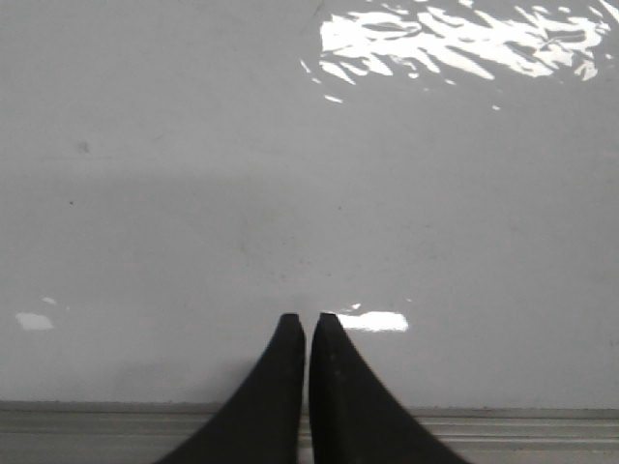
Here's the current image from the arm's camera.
The estimated depth of pixel (433, 132) from the camera is 16.7 cm.
Relative to the camera, pixel (371, 169) sits at a depth of 16.4 cm.
From the lens, pixel (520, 157) is about 16.6 cm away.
Measured point to point, pixel (520, 157) and pixel (307, 288) are 8.7 cm apart.
The camera's distance to pixel (561, 217) comes out to 16.4 cm.
